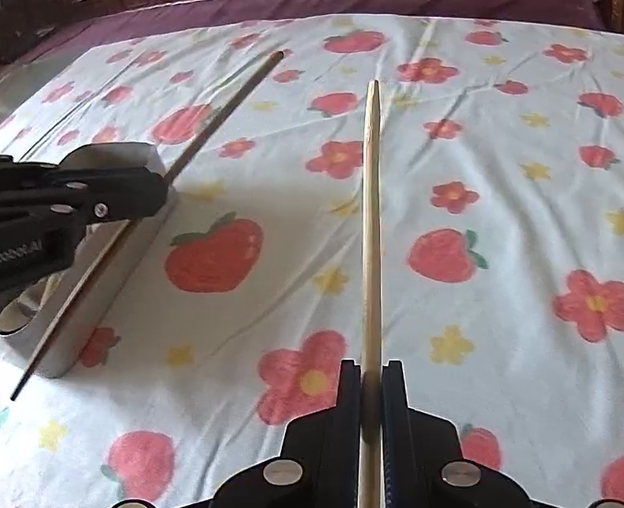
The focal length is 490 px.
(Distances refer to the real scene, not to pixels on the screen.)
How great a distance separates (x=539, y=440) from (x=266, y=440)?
0.486 ft

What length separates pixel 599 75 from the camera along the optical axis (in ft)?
1.492

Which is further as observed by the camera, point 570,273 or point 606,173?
point 606,173

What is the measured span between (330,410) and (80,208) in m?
0.112

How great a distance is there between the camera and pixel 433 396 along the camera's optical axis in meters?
0.254

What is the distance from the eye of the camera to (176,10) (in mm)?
1313

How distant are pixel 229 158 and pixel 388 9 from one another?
725mm

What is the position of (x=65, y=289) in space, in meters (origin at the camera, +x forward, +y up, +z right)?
(0.306, -0.024, -0.171)

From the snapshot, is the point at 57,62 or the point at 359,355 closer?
the point at 359,355

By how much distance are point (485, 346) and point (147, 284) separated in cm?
24.6

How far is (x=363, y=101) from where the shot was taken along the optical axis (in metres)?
0.482

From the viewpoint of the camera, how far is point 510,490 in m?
0.071

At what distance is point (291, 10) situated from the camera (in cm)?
107.2

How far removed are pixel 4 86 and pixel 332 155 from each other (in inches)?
35.18

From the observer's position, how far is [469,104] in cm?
44.6

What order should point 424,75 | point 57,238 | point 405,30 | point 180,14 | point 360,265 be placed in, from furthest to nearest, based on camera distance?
1. point 180,14
2. point 405,30
3. point 424,75
4. point 360,265
5. point 57,238

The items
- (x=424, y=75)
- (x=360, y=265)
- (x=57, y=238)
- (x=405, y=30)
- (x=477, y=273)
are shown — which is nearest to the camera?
(x=57, y=238)

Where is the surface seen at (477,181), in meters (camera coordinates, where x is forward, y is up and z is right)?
(0.367, 0.057, 0.129)

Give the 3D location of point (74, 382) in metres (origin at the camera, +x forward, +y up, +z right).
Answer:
(0.309, -0.089, -0.170)

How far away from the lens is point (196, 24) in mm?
1159

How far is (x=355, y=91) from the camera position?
49.9 cm

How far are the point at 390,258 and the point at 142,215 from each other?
182 millimetres

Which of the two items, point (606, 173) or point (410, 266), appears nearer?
point (410, 266)
